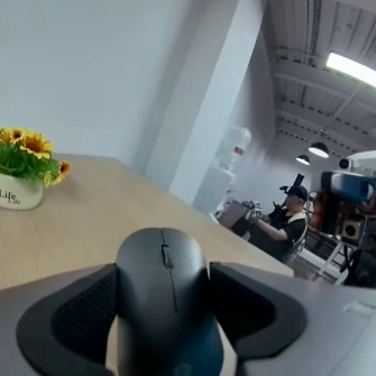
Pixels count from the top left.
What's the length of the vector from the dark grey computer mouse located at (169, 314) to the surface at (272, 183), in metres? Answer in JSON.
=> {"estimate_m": 5.384}
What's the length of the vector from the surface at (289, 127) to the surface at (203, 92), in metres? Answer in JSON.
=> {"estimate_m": 4.733}
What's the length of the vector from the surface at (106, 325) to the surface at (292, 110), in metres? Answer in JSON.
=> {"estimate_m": 4.921}
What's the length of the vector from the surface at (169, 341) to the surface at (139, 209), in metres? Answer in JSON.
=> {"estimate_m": 0.442}
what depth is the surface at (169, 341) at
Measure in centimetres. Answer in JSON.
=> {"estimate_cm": 8.1}
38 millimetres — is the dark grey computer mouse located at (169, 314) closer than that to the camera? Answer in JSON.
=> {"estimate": false}
